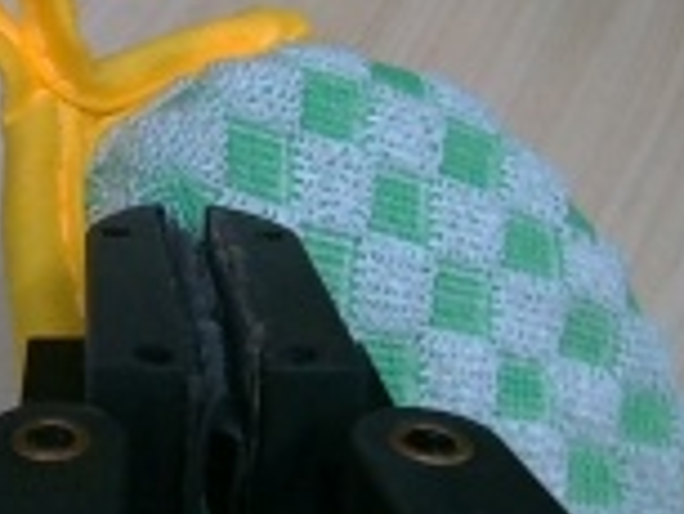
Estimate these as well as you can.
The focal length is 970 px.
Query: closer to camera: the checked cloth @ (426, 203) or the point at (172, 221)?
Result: the point at (172, 221)
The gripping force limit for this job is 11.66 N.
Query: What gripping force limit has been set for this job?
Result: The gripping force limit is set to 11.66 N.
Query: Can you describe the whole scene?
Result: A woven fabric item with green and pale squares lies on a light, wood-like surface. A bright yellow, branching piece sits at the upper left next to it. The black jaws of a gripper reach in from the bottom of the view.
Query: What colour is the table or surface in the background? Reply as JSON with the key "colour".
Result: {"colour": "beige"}
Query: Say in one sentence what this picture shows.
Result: A black gripper is positioned over a green and white checked fabric item with a yellow piece beside it.
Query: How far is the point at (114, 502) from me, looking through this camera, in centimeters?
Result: 6.3 cm
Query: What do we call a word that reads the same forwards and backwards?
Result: A word that reads the same both ways is called a palindrome.
